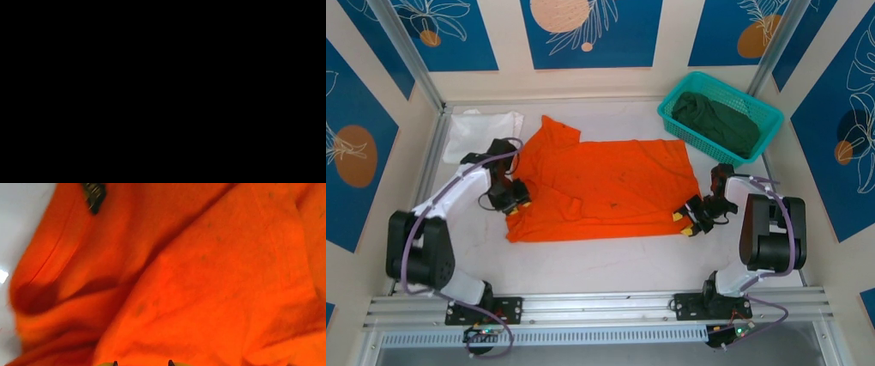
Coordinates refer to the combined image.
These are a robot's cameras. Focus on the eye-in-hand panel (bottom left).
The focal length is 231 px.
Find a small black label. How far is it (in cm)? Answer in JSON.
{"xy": [93, 190], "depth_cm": 12.0}
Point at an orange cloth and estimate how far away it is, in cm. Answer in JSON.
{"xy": [197, 265], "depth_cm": 15.0}
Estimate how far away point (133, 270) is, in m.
0.140
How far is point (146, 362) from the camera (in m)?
0.168
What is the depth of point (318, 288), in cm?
18.2
